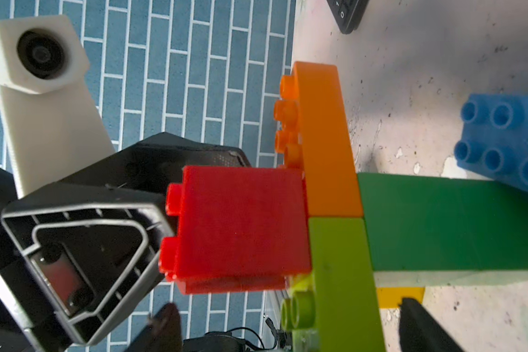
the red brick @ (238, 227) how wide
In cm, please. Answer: Just about 4 cm.
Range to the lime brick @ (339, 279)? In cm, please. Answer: The depth is 9 cm.
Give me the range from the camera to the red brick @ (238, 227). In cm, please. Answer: 9 cm.
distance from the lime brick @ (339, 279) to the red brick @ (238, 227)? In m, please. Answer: That's roughly 0.03 m.
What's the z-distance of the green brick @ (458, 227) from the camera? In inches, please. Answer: Its depth is about 4 in.
